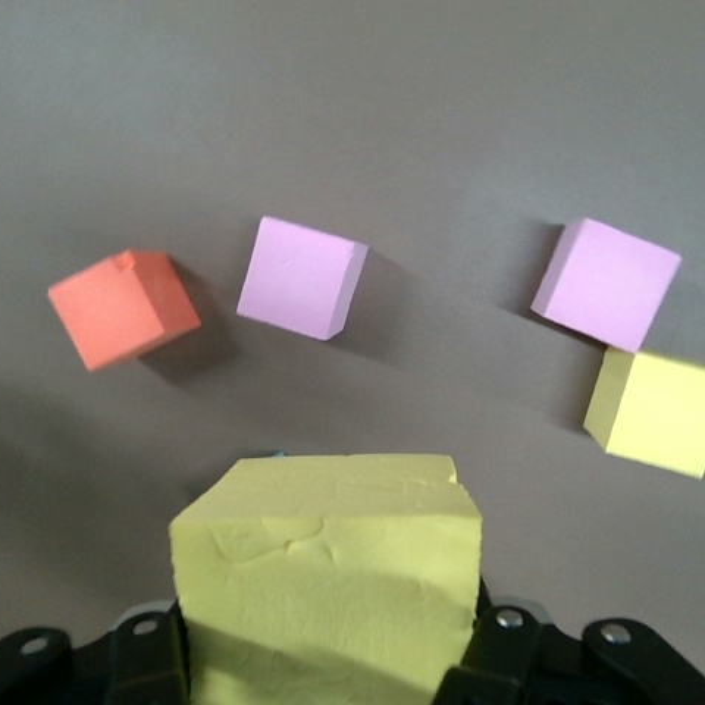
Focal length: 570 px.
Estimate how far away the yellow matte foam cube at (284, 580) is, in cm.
11.5
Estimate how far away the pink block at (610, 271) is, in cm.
32.2
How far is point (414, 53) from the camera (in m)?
0.375
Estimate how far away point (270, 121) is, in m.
0.393
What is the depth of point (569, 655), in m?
0.108
